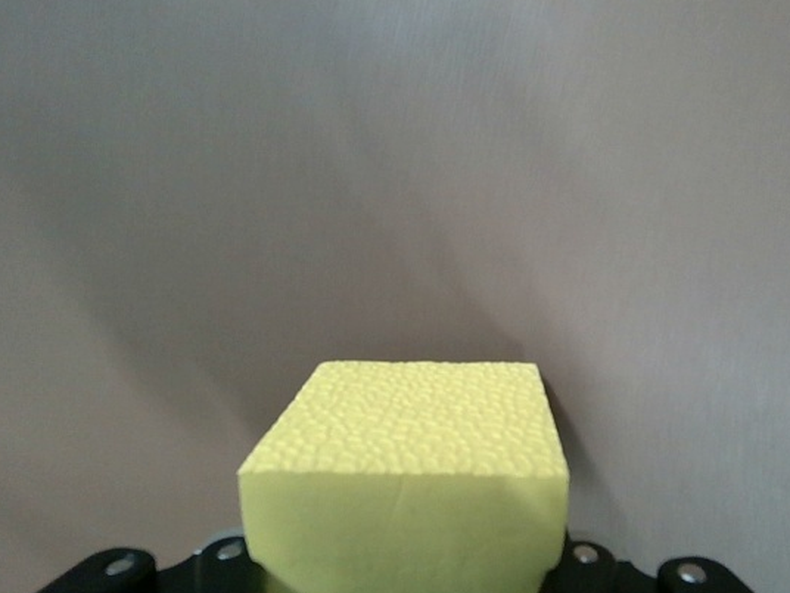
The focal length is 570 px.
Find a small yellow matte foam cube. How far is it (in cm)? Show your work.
Location: (404, 489)
Edge pixels: (242, 505), (566, 505)
Span in the image = 566 - 242 = 324 px
Physical span ≈ 5.9 cm
Distance from the camera = focal length * physical span / span in the image = 570 * 5.9 / 324 = 10.4 cm
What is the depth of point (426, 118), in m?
0.17
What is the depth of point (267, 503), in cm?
10.4
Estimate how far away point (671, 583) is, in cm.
10.6
